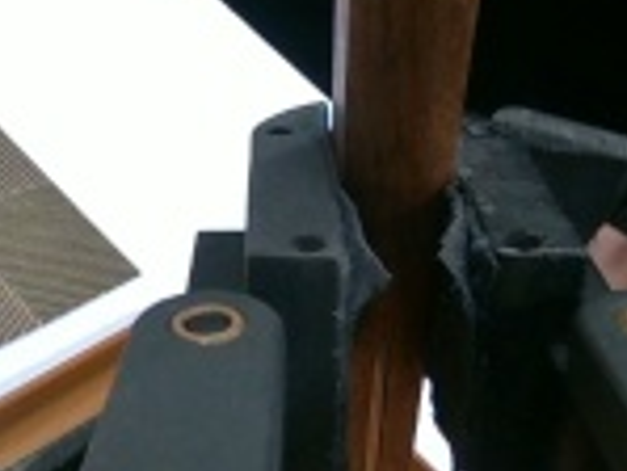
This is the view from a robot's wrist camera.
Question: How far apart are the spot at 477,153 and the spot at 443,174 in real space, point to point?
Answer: 0.4 inches

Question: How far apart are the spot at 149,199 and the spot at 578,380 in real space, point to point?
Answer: 12.0 inches

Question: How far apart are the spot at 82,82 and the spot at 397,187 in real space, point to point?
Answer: 13.1 inches

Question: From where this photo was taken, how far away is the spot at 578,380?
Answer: 3.0 inches

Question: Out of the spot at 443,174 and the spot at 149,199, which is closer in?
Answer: the spot at 443,174

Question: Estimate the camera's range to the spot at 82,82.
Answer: 15.7 inches

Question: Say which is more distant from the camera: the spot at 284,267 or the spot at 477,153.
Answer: the spot at 477,153

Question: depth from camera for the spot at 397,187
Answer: 3.7 inches

